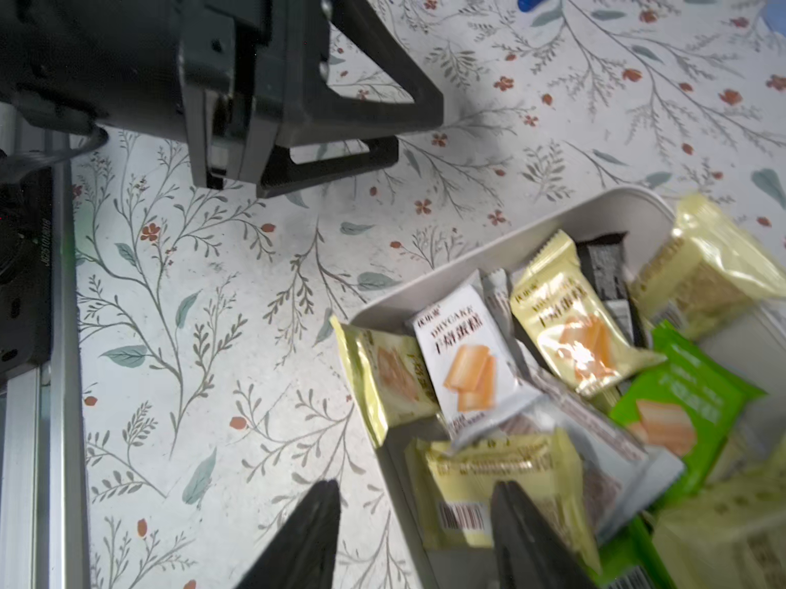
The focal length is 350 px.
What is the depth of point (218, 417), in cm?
21.6
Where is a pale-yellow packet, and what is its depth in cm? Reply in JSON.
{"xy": [453, 482], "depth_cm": 16.2}
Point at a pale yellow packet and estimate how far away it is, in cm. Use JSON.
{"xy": [710, 272], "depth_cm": 15.2}
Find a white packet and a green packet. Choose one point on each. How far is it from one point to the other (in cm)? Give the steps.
White packet: pixel (483, 392), depth ≈ 16.5 cm
Green packet: pixel (682, 403), depth ≈ 17.2 cm
Difference in the image plane ≈ 10.1 cm
Depth difference = 17.2 − 16.5 = 0.7 cm
Straight-line distance = √(difference in the image plane² + depth difference²) = √(10.1² + 0.7²) = 10.1 cm
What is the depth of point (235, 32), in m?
0.103
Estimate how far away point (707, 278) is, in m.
0.155
